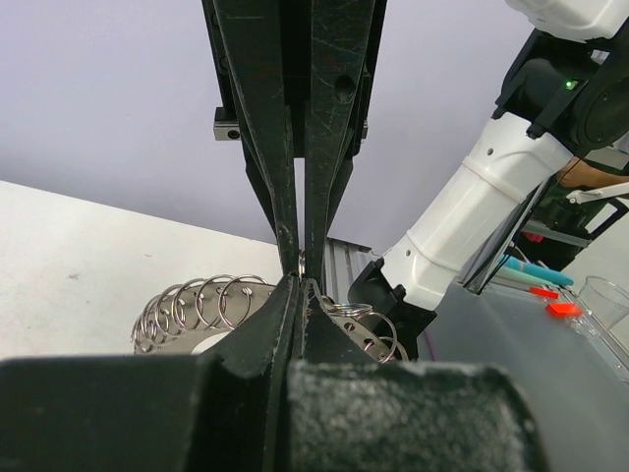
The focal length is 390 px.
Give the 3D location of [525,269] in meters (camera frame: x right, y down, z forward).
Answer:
(0.487, 0.067, 0.878)

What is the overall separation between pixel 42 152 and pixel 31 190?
76 mm

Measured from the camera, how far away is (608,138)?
1.010ft

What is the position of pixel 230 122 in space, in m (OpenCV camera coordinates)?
(-0.042, -0.060, 0.197)

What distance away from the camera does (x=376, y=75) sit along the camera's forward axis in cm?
57.9

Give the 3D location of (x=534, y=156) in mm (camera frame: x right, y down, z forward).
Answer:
(188, -71, 325)

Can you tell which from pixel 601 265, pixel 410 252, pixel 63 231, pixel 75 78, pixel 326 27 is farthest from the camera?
pixel 601 265

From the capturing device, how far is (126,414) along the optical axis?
0.101 ft

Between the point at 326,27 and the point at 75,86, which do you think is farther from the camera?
the point at 75,86

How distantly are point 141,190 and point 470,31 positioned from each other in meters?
0.587

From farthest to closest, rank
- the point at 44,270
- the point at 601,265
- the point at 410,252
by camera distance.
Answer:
the point at 601,265 > the point at 44,270 > the point at 410,252

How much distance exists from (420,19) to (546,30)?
28.2cm

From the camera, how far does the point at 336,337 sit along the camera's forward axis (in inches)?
3.43

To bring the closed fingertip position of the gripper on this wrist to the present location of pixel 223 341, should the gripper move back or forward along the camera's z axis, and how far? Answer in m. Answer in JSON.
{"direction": "back", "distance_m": 0.063}

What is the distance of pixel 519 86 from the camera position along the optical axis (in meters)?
0.336

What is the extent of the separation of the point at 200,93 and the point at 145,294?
32.1 cm

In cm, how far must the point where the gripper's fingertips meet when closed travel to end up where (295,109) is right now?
7.1

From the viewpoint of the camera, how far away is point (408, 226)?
0.722 metres

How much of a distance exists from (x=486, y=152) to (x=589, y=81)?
0.089 metres

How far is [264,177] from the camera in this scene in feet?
0.505

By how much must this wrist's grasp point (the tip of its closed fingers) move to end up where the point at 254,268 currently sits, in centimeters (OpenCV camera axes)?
(-8.7, 2.8, 46.0)

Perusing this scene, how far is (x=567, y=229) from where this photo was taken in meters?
1.310

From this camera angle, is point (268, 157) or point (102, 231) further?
point (102, 231)

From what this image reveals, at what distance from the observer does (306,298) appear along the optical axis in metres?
0.117

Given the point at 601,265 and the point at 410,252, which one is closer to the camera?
the point at 410,252

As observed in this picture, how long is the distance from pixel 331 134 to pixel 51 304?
445 millimetres

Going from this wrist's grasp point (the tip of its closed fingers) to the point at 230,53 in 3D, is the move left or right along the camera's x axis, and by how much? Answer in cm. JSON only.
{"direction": "left", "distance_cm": 2.4}
